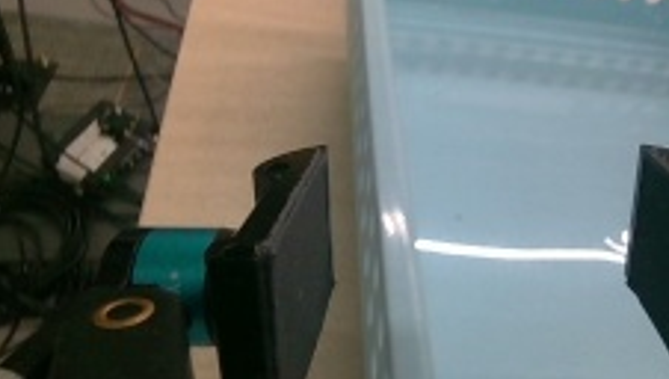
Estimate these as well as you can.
Ranking the spot at pixel (131, 81) and the spot at pixel (187, 140) by depth, the farther comes out as the spot at pixel (131, 81).
Between the spot at pixel (478, 10) and the spot at pixel (439, 250), the nearer to the camera turns out to be the spot at pixel (439, 250).
From the lens, the spot at pixel (481, 113) is about 27 cm away.
In this image, the depth of the spot at pixel (534, 359) is roughly 19 cm.
The spot at pixel (451, 84) has a depth from the camera of 28 cm.
The direct distance between the spot at pixel (439, 250) and the spot at pixel (131, 81) works out to 116 cm.
As the crow flies, the spot at pixel (187, 140) to the spot at pixel (451, 84) is 11 cm.
Going straight from the spot at pixel (478, 10) to the spot at pixel (481, 113) covers 7 cm.
